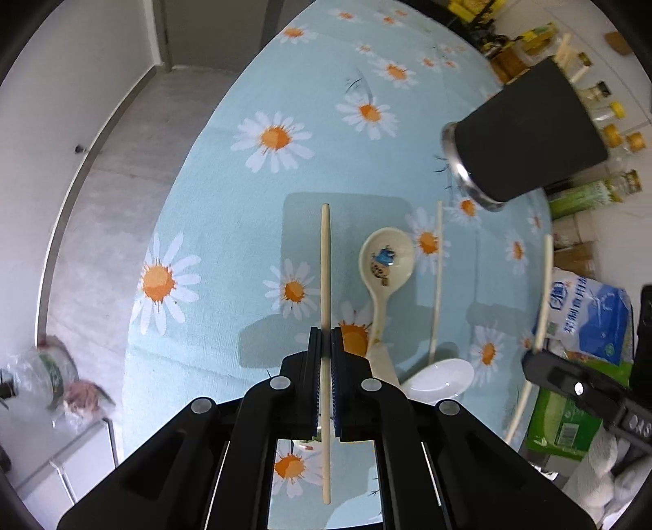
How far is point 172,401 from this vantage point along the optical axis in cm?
12.6

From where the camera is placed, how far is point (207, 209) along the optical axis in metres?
0.150

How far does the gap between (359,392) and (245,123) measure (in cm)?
19.4

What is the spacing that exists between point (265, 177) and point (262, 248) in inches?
2.02

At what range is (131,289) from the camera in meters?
0.837

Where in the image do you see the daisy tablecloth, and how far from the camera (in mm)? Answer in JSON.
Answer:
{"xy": [228, 195], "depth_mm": 155}

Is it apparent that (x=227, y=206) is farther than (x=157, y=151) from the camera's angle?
No

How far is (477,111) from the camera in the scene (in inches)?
7.36

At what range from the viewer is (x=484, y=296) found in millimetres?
214

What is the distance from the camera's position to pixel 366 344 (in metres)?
0.171

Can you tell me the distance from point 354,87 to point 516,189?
195 mm

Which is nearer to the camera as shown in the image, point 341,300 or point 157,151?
point 341,300

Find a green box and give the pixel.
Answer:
(566, 424)

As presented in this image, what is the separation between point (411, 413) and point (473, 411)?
20.5cm

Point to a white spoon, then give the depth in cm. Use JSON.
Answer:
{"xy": [440, 376], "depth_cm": 16.4}

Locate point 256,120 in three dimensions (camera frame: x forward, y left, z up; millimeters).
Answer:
(167, 56, 121)

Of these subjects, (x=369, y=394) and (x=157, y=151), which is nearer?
(x=369, y=394)

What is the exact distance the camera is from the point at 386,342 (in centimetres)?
17.6

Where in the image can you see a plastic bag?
[56,367]

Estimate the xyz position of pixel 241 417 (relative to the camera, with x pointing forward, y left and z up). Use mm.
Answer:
(63, 25, -43)

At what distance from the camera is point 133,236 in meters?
0.861

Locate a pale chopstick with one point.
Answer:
[324,261]
